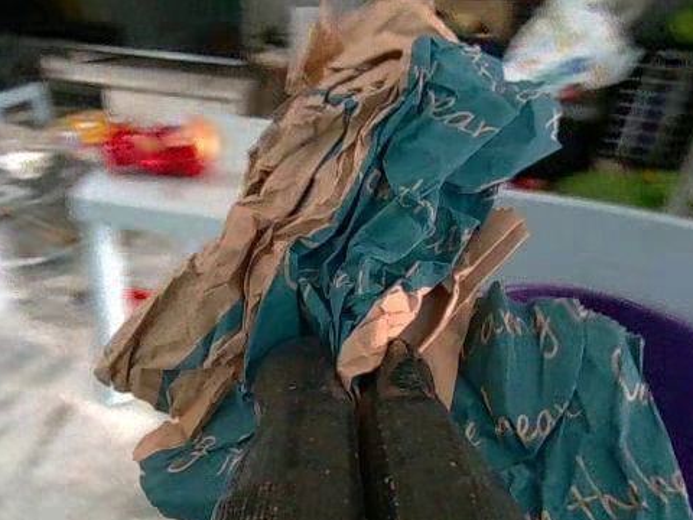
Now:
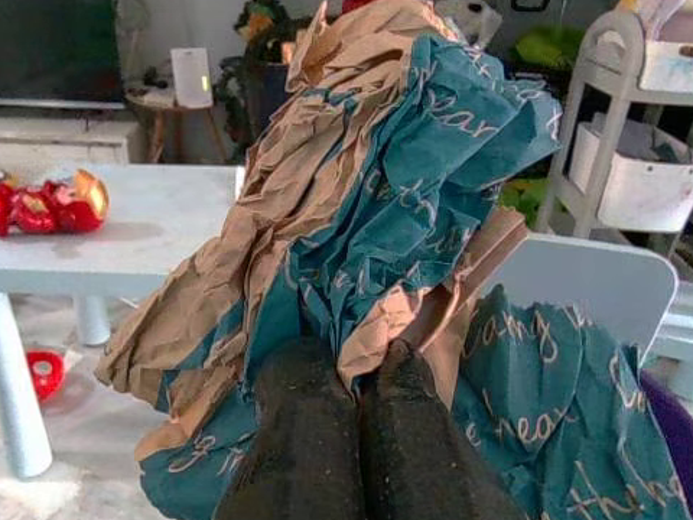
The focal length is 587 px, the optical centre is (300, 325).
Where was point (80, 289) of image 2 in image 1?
[179, 230]
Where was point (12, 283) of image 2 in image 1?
[117, 220]
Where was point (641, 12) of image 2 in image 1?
out of view
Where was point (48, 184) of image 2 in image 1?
[160, 126]
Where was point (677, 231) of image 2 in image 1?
out of view
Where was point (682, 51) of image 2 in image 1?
out of view
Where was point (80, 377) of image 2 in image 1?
hidden
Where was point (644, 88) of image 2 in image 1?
out of view
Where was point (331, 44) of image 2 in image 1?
on the gripper
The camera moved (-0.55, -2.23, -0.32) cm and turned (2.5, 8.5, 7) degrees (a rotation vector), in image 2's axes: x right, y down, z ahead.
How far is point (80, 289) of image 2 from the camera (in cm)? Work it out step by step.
In image 1: (179, 230)
Lens distortion: small
With the camera's turn undone = (179, 230) rotated by (-2.5, -8.5, -7) degrees = (76, 274)
Disparity in y = 274 - 289 = -15 px
Pixels from centre = 274 - 325 = -51 px
Depth = (focal length × move down - pixels from centre × move ahead) / disparity = (587 × (-2.23) - (-51) × (-0.32)) / (-15) = (-1309.01 - 16.32) / (-15) = -1325.33 / (-15) = 88.4 cm
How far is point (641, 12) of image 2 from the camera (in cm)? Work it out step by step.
In image 1: out of view, so can't triangulate
Depth by eye ≈ 128.2 cm
